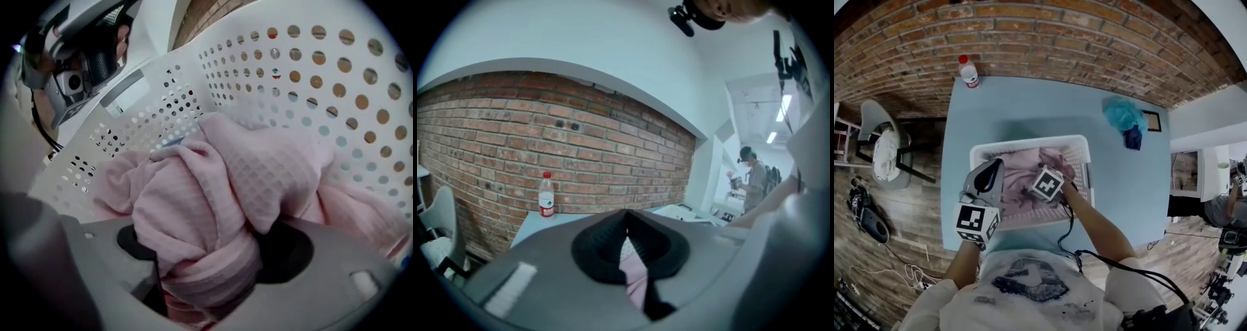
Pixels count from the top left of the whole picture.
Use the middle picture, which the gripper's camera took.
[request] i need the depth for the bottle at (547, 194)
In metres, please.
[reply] 0.326
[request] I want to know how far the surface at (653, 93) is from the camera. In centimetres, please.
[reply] 41.3
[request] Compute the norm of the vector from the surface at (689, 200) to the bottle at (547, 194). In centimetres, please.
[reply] 114.9
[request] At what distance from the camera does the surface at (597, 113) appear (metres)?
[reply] 0.450
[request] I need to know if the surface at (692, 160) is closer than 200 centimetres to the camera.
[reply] Yep.
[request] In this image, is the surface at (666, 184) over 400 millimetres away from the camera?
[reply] Yep.
